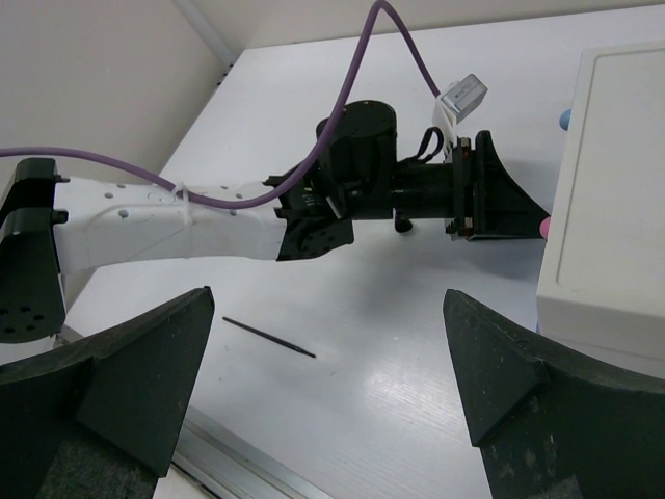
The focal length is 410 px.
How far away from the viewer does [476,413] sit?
11.4 cm

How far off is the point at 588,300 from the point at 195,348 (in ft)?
0.77

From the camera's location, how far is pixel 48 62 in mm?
695

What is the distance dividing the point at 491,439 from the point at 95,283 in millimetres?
817

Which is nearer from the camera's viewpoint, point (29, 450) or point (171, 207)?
point (29, 450)

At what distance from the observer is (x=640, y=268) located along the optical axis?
242 millimetres

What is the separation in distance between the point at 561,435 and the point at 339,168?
31.7cm

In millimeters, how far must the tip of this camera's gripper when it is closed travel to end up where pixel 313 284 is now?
392

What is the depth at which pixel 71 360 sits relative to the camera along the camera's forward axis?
8.1cm

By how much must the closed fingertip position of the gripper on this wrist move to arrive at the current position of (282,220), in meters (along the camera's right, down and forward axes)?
(-0.048, -0.042, 0.220)

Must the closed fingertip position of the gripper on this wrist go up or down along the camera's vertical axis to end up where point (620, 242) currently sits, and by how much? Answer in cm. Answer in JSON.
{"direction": "up", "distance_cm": 2.2}

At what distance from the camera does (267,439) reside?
0.46 m

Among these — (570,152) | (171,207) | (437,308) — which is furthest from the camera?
(437,308)

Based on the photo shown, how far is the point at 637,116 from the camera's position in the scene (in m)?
0.29

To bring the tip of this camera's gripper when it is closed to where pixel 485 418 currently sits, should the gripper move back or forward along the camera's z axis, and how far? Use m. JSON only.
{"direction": "back", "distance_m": 0.043}

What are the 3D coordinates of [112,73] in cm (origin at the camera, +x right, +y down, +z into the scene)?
(-44.5, -33.6, 78.3)

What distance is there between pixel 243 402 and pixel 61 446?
45.9 cm

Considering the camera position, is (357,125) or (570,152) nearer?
(570,152)

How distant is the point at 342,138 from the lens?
13.67 inches

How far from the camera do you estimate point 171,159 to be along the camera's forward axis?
2.771 feet

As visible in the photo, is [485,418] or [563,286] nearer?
[485,418]

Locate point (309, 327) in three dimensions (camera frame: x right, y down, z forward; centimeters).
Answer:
(-4.1, 10.1, 51.0)

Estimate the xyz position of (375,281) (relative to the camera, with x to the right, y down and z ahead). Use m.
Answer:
(0.041, 0.042, 0.501)

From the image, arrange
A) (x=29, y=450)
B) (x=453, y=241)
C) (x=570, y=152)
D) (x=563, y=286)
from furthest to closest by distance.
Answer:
(x=453, y=241), (x=570, y=152), (x=563, y=286), (x=29, y=450)

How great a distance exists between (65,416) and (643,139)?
0.35 m

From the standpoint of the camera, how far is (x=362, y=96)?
0.69 meters

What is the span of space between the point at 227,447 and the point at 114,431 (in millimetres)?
447
